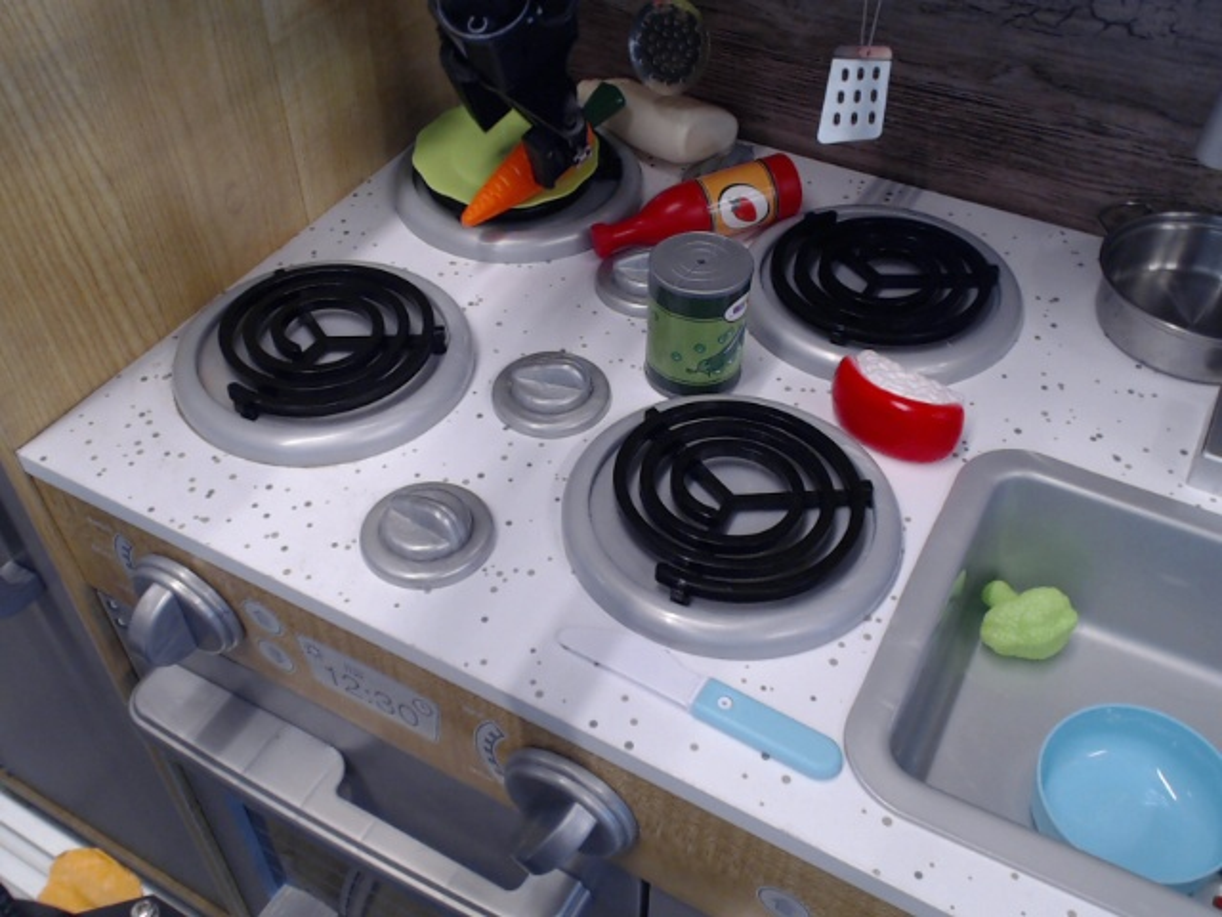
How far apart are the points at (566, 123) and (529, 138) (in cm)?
2.7
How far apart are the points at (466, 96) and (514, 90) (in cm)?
5.9
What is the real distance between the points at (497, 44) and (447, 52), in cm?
6.8
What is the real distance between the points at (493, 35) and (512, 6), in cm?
1.4
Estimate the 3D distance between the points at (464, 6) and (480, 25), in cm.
1.0
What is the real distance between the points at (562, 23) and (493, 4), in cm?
5.0
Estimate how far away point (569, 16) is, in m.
0.521
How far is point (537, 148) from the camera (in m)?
0.542
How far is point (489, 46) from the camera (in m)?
0.500
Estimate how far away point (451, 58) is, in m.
0.558
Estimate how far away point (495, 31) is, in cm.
48.9
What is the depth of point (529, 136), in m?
0.545
